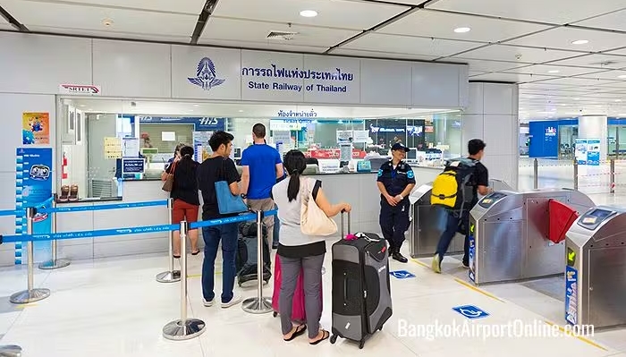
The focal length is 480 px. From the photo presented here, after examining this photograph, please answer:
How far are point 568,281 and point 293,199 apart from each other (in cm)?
226

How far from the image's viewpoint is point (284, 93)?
6.52 metres

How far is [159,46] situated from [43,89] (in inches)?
55.4

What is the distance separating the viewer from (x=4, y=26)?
5164 millimetres

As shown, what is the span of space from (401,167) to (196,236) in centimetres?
272

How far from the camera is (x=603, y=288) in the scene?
3.66 meters

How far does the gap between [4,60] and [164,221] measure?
2.58 m

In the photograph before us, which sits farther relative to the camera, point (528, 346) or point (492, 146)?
point (492, 146)

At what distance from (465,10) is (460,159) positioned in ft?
5.18

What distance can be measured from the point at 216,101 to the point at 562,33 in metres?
4.25

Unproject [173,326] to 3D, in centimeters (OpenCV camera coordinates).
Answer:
(-107, 113, 366)

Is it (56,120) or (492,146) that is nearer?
(56,120)

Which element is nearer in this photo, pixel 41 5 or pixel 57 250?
pixel 41 5

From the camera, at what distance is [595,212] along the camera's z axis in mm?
3729

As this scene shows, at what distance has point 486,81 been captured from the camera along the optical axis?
9227 mm

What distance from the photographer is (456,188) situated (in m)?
5.00

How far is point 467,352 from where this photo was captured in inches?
129

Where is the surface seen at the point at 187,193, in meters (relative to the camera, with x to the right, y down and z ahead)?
(-1.49, 0.18, 5.68)

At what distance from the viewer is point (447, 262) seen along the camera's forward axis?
5.72m

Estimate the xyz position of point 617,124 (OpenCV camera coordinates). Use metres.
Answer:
(17.98, -3.17, 28.30)

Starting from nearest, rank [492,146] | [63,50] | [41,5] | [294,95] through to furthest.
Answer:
[41,5]
[63,50]
[294,95]
[492,146]

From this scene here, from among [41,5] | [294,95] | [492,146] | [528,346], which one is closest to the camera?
[528,346]

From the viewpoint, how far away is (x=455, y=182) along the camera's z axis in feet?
16.5
